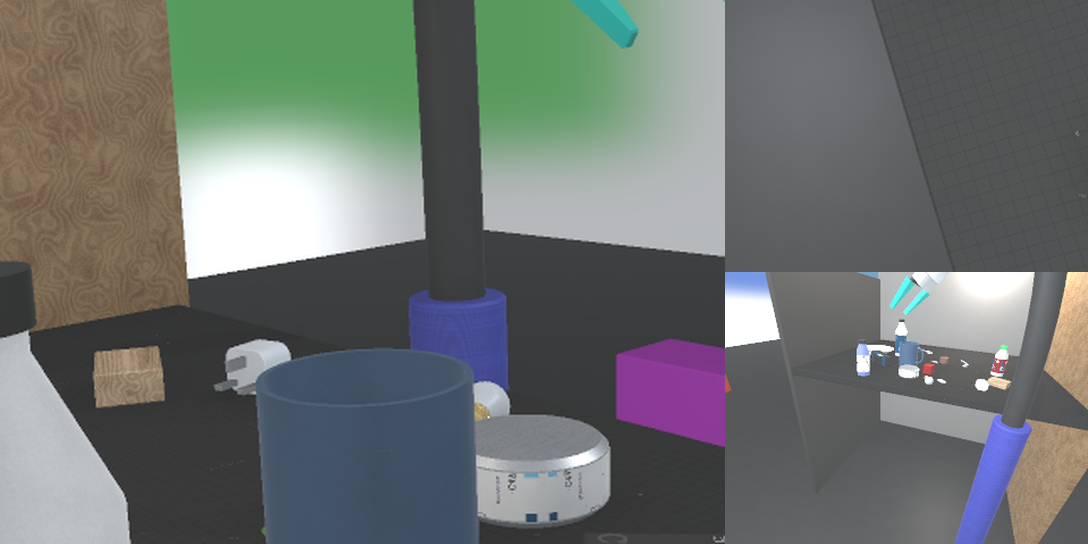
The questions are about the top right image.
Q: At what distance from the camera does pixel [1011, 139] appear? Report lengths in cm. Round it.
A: Depth: 37 centimetres.
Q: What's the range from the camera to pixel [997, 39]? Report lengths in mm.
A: Estimated at 371 millimetres.
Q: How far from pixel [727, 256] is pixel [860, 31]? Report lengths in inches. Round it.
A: About 20 inches.
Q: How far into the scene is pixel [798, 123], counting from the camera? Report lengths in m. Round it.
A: Roughly 1.18 metres.
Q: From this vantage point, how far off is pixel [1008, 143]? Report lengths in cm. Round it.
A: Roughly 37 centimetres.
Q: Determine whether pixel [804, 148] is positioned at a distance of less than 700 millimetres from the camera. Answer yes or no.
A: no
